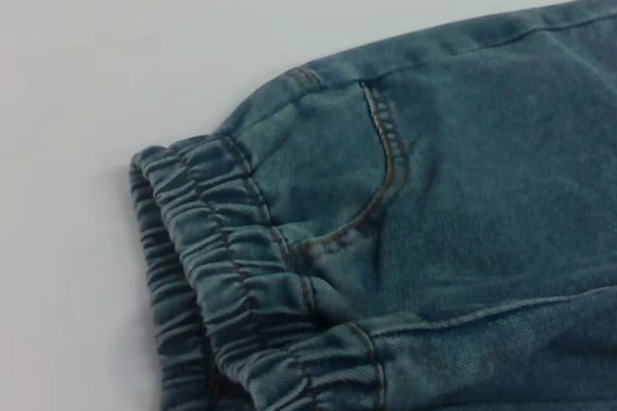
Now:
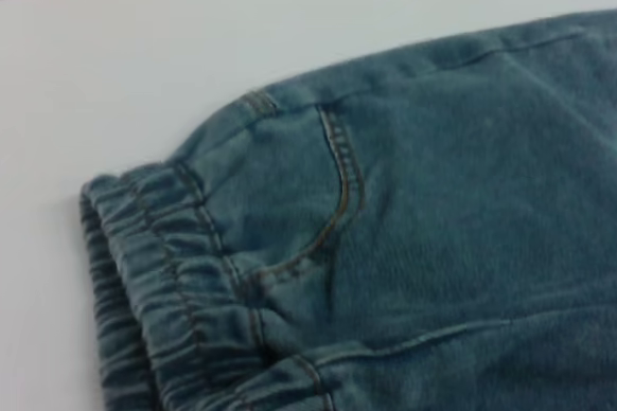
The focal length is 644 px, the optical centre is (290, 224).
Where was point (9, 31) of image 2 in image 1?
[55, 6]
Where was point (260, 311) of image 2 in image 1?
[310, 279]
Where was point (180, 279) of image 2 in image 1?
[231, 247]
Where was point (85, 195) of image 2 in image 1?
[135, 165]
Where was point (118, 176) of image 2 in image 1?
[167, 147]
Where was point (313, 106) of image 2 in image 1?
[356, 82]
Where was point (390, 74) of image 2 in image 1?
[432, 52]
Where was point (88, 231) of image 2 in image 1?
[139, 200]
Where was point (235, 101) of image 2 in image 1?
[279, 76]
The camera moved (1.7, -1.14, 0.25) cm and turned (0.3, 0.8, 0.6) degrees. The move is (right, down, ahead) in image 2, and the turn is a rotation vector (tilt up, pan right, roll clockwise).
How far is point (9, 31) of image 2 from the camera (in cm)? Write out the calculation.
In image 1: (55, 6)
Lens distortion: small
Without the rotation = (55, 6) rotated by (-0.3, -0.8, -0.6) degrees = (43, 11)
Parallax in x = 43 - 9 = 34 px
Pixels from centre = 43 - 290 = -247 px
Depth = (focal length * move right - pixels from centre * move ahead) / parallax = (644 * 1.7 - (-247) * 0.25) / 34 = (1094.8 - (-61.75)) / 34 = 1156.55 / 34 = 34.0 cm
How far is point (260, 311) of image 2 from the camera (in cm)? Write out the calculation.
In image 1: (310, 279)
Lens distortion: small
Without the rotation = (310, 279) rotated by (-0.3, -0.8, -0.6) degrees = (302, 282)
Parallax in x = 302 - 260 = 42 px
Pixels from centre = 302 - 290 = 12 px
Depth = (focal length * move right - pixels from centre * move ahead) / parallax = (644 * 1.7 - 12 * 0.25) / 42 = (1094.8 - 3) / 42 = 1091.8 / 42 = 26.0 cm
